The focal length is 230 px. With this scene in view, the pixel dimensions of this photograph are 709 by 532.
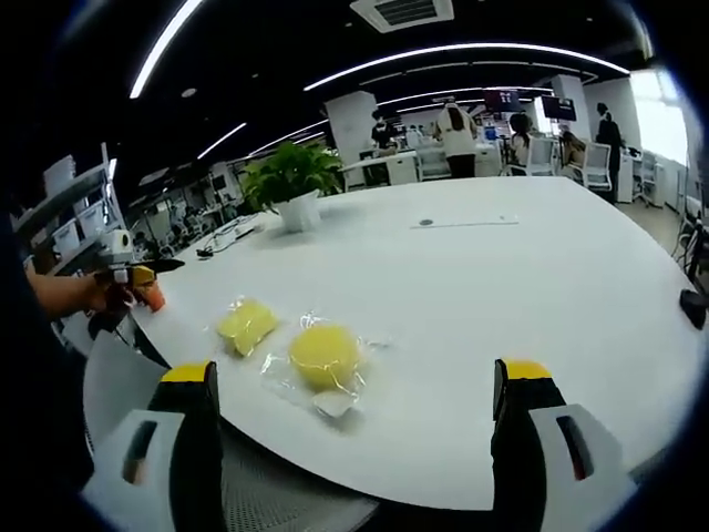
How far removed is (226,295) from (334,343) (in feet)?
1.375

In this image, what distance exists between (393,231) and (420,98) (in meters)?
6.006

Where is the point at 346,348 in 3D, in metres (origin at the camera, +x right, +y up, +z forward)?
(-0.011, -0.096, 0.246)

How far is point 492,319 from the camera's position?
0.263 m

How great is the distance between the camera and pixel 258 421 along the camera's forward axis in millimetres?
211

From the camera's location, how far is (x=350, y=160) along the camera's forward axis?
5.059 metres

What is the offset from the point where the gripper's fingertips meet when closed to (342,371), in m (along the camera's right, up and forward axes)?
(-0.026, -0.062, 0.101)

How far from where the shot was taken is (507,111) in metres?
2.112

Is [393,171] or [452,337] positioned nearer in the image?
[452,337]

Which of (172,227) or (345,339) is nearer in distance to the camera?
(345,339)

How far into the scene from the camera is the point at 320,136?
5.112 metres

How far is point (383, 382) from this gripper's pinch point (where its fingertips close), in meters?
0.134

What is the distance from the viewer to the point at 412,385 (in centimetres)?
22.1

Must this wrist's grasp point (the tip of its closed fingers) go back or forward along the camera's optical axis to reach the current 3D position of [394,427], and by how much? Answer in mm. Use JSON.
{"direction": "forward", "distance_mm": 54}

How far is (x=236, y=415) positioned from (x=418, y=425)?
0.723 feet

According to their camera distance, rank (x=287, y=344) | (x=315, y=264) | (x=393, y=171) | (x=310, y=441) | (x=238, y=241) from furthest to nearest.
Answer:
(x=393, y=171), (x=238, y=241), (x=315, y=264), (x=287, y=344), (x=310, y=441)

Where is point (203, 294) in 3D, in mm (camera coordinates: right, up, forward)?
(-458, -97, 586)

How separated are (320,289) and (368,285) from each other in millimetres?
96

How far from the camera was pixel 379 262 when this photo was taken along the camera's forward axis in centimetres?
48.4

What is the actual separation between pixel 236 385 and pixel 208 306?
1.064ft

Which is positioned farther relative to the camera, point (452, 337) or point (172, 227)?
point (172, 227)

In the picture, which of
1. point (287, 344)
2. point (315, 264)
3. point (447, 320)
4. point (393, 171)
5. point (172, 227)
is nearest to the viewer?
point (447, 320)

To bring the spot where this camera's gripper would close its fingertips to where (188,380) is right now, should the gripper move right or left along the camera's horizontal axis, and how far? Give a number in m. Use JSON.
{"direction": "left", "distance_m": 0.082}

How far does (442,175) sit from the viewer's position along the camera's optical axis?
2.818 metres

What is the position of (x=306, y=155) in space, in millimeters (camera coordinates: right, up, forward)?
(-169, 358, 719)

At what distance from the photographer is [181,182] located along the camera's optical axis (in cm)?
457.1

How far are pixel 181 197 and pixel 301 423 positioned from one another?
21.675ft
